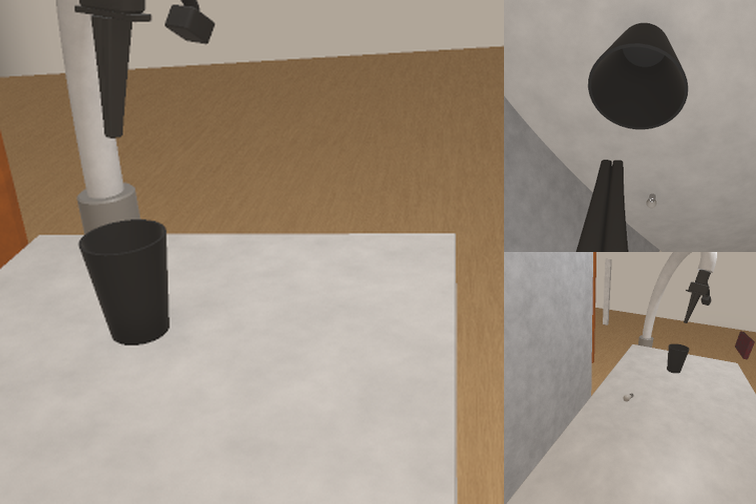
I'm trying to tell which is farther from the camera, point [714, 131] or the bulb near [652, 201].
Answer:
bulb near [652, 201]
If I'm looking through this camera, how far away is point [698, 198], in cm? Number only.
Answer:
49.4
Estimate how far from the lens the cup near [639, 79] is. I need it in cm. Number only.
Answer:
28.6
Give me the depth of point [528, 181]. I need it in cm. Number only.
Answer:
66.6
